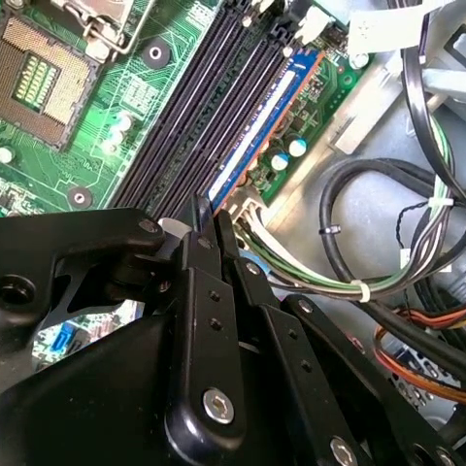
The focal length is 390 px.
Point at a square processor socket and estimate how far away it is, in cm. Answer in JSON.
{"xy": [35, 82], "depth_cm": 16.2}
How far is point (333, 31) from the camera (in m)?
0.154
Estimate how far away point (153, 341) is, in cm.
7.9
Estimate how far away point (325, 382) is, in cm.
8.0
